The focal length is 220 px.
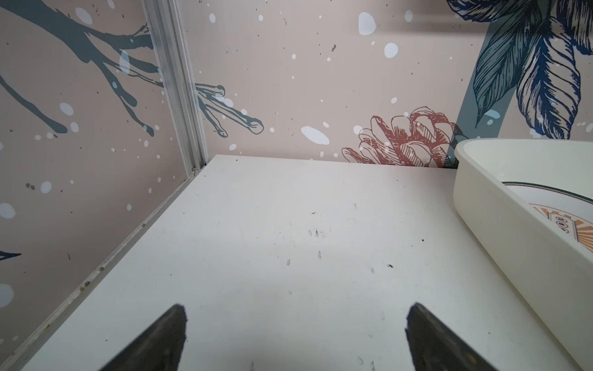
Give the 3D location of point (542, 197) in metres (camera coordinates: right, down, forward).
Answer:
(0.367, 0.017, 0.336)

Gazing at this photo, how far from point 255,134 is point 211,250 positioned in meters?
0.283

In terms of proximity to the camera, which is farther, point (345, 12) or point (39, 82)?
point (345, 12)

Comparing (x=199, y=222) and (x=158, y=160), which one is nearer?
(x=199, y=222)

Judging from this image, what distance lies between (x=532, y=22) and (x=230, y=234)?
0.572 m

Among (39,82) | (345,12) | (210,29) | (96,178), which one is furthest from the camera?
(210,29)

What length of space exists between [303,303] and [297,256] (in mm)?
57

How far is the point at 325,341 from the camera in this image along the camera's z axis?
197 millimetres

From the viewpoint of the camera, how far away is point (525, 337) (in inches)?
7.99

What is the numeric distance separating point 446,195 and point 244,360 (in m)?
0.384

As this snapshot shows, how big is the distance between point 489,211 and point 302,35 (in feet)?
1.248

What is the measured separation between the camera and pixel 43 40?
0.789 feet

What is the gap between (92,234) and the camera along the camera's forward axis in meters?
0.306

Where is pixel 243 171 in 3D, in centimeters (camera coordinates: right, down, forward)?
(-10.6, -2.7, 45.1)

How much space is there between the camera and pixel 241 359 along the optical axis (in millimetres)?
184

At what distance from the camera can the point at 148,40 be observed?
0.380 metres

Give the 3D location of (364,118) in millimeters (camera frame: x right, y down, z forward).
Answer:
(139, -129, 461)

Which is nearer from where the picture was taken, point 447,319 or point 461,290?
point 447,319

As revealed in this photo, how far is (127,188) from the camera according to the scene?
0.357m

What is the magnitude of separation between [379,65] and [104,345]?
0.517m

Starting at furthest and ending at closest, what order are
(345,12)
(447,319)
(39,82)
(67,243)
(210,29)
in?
(210,29), (345,12), (67,243), (39,82), (447,319)

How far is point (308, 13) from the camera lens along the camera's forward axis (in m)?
0.388

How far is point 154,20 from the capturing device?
377mm
